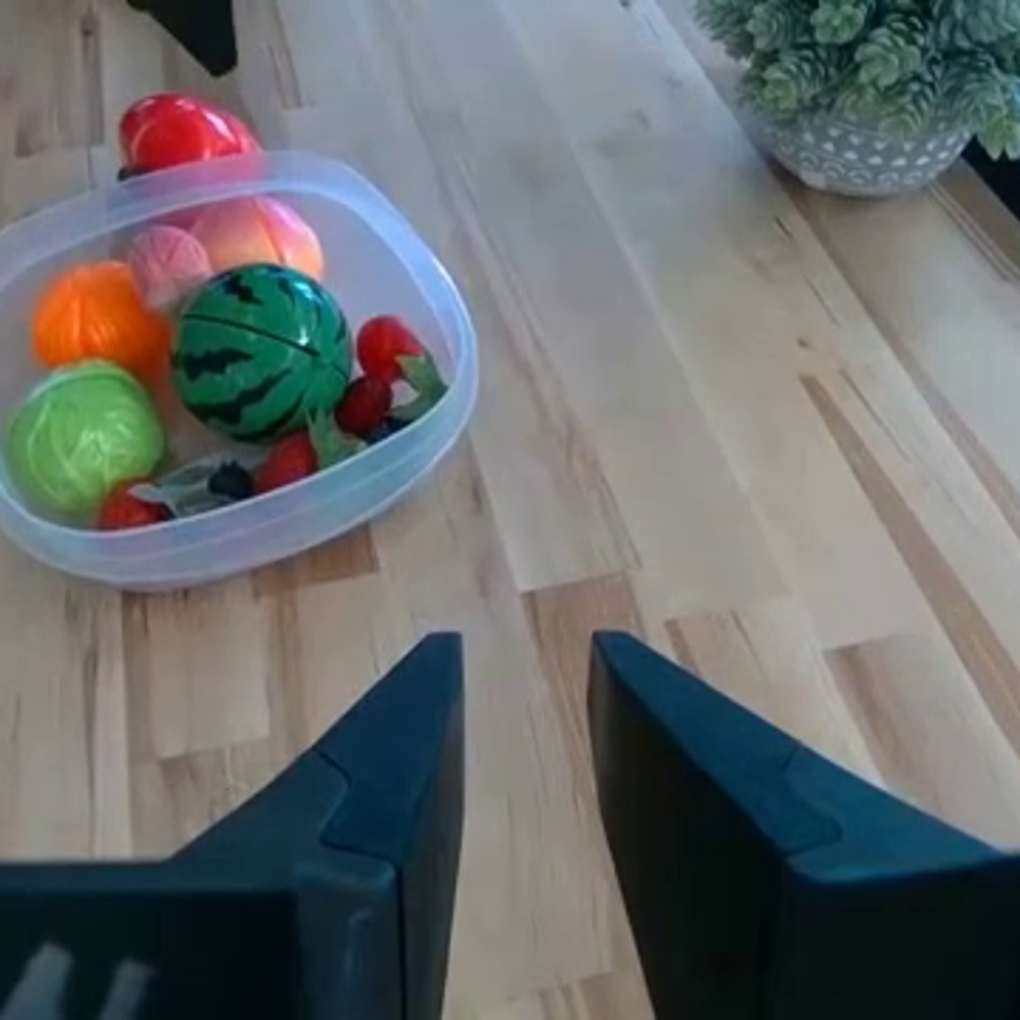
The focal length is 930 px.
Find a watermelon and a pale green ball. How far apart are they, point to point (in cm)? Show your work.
Watermelon: pixel (259, 366), depth ≈ 29.0 cm
Pale green ball: pixel (83, 437), depth ≈ 29.3 cm
Gap in the image plane ≈ 6.1 cm
Depth gap = 29.3 − 29.0 = 0.3 cm
Distance = √(gap in the image plane² + depth gap²) = √(6.1² + 0.3²) = 6.1 cm
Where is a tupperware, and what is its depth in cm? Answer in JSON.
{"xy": [386, 273], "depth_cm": 35.1}
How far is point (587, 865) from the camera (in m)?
0.264
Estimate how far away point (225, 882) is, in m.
0.036
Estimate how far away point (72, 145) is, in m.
0.456
